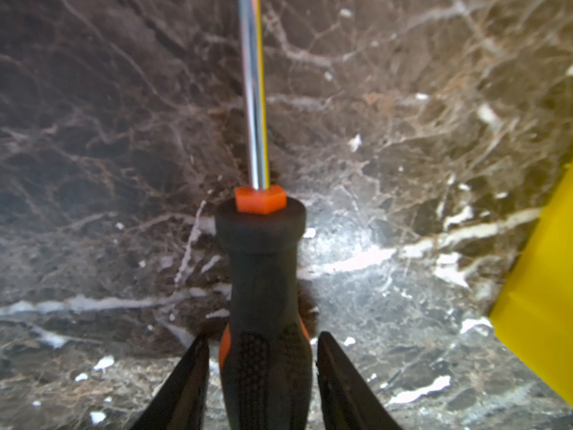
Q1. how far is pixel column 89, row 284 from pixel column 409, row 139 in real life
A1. Around 4 inches.

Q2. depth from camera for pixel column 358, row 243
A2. The depth is 4 inches.

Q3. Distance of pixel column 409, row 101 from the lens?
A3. I'd estimate 3 inches.

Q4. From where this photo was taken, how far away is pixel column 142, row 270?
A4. 3 inches from the camera.

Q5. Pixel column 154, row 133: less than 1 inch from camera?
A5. Nope

